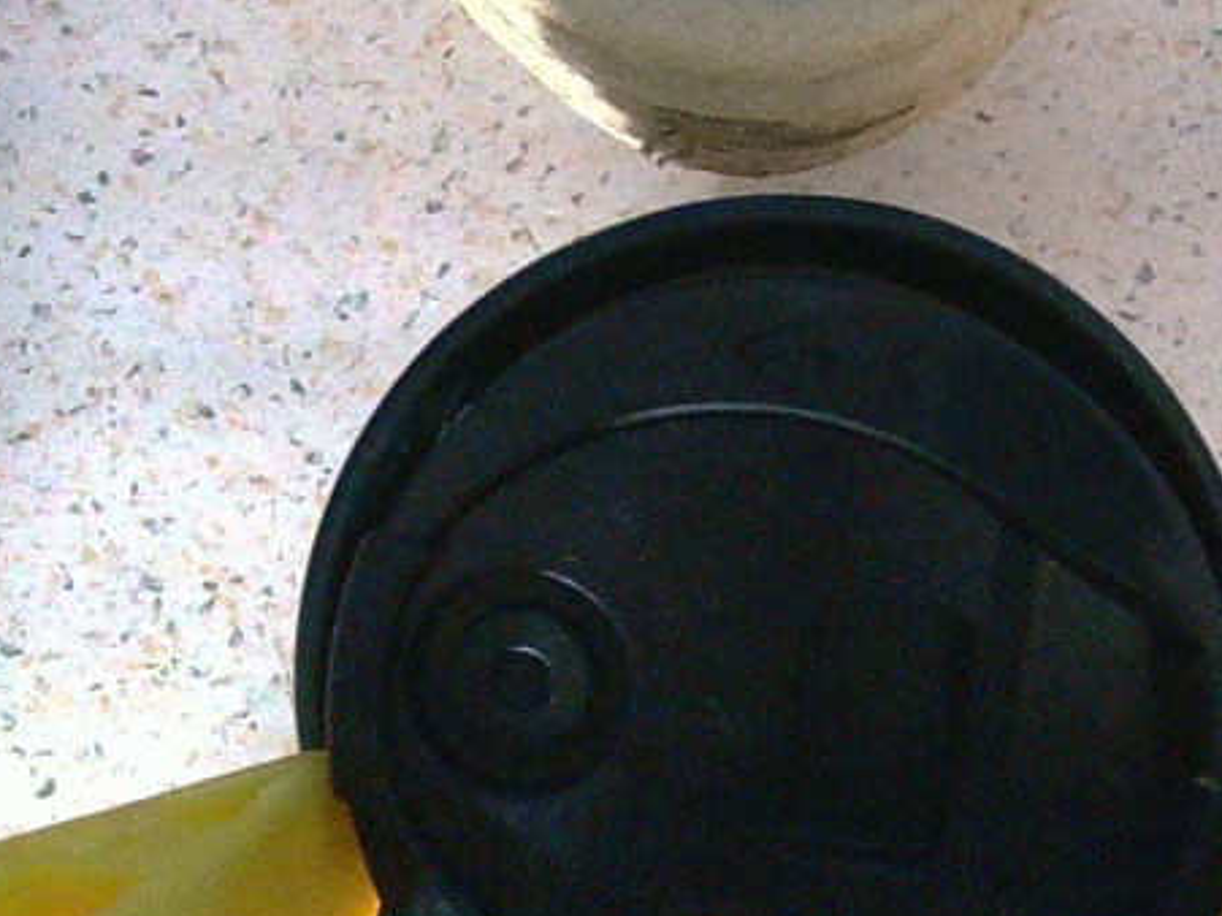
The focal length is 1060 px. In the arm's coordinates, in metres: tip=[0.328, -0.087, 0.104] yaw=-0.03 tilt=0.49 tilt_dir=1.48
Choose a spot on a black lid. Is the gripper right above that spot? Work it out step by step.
Black lid: pixel (781, 649)
Where the gripper would land: (780, 816)
Offset right in the image: about 0.001 m
Offset up in the image: about 0.016 m
Image right, in the arm's axes = (cos(yaw), sin(yaw)) = (cos(-0.03), sin(-0.03)) = (1.000, -0.030)
Image up, in the arm's axes = (-sin(yaw), cos(yaw)) = (0.030, 1.000)
Move = offset right * image right + offset up * image up = 0.001 * (1.000, -0.030) + 0.016 * (0.030, 1.000) = (0.001, 0.016) m
Goal = tip + move = (0.328, -0.087) + (0.001, 0.016) = (0.329, -0.071) m
Length of the move = sqrt(0.001^2 + 0.016^2) = 0.016 m
Lined up (within 0.02 m)? 0.016 < 0.02, so yes
